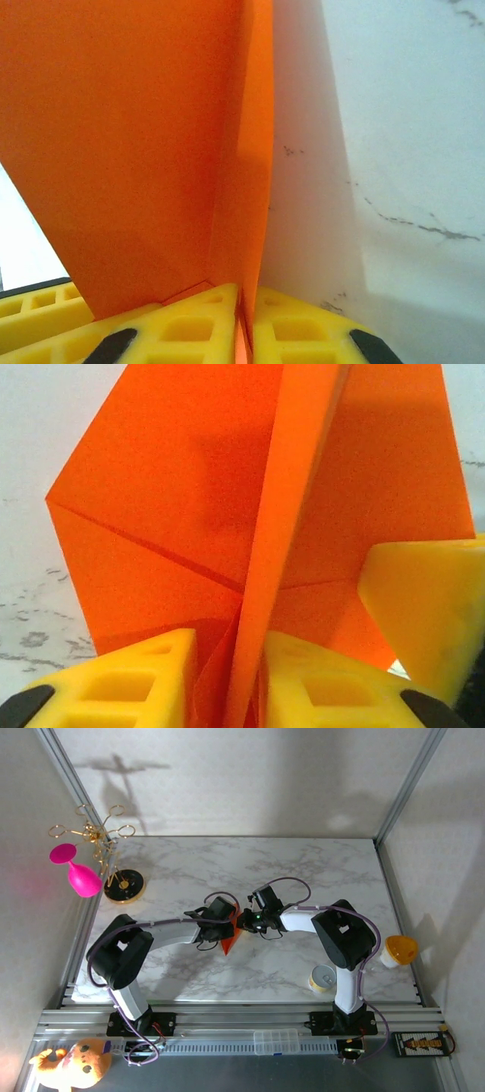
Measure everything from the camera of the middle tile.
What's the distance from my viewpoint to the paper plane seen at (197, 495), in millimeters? 94mm
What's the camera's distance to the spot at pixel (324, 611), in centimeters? 9.8cm
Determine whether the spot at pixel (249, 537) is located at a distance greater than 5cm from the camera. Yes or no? Yes
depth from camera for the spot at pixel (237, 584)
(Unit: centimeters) 10.0cm
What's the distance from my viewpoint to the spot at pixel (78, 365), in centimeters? 8.5cm
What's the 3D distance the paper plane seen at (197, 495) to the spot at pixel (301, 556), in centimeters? 3.0cm
